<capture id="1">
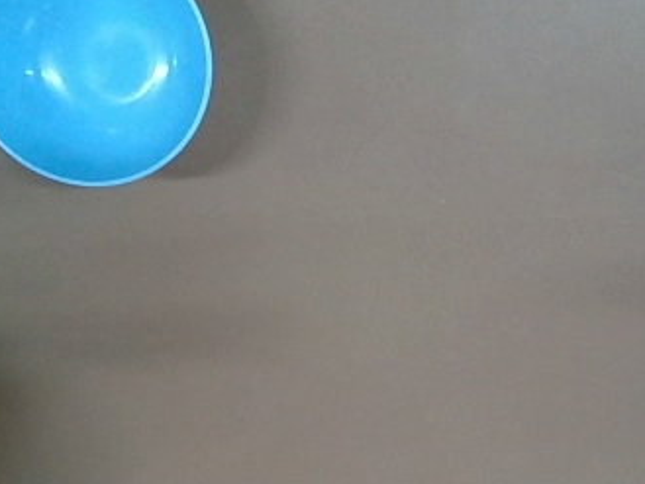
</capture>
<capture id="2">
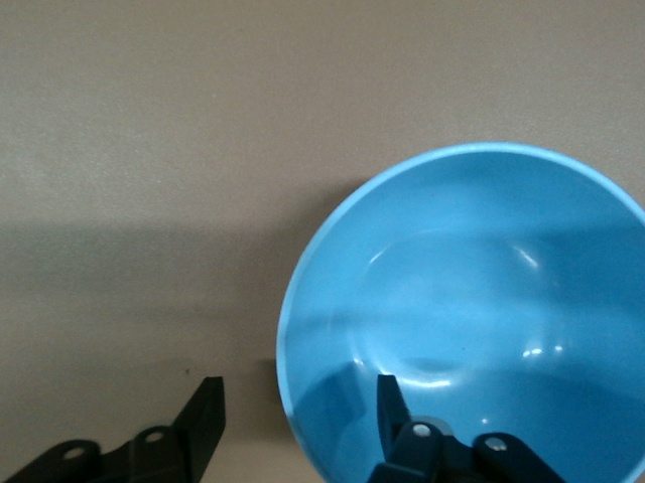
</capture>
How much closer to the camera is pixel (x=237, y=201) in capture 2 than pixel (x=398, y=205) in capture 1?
32.0 cm
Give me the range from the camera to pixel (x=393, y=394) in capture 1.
52.8 cm
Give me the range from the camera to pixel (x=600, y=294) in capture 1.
51.2 cm
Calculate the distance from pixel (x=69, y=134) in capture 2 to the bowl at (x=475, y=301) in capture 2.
19.4 cm
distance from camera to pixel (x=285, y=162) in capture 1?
48.5 cm
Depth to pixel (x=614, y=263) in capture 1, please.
50.7 cm
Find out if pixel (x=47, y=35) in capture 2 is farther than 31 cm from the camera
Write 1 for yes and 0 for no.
0
